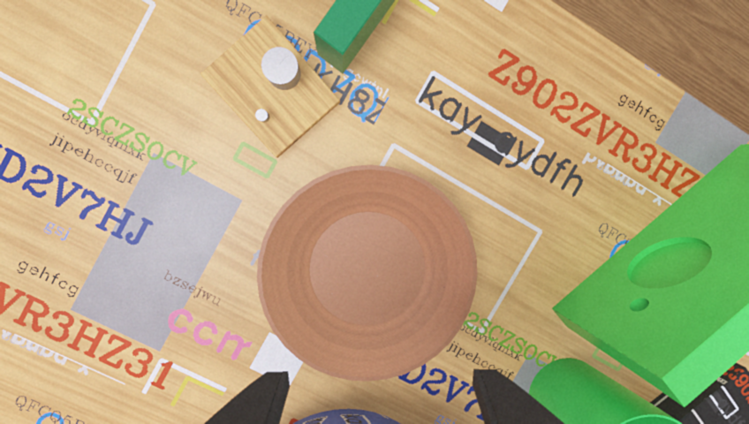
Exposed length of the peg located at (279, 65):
1.8cm
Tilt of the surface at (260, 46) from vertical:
90°
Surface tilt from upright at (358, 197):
59°
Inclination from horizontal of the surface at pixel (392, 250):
0°
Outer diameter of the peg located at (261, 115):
0.7cm
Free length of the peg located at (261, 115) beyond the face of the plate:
0.8cm
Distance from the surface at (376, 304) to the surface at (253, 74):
17.7cm
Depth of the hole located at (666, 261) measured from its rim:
0.5cm
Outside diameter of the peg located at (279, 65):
2.1cm
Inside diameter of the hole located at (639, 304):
1.1cm
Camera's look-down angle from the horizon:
83°
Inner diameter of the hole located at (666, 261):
4.8cm
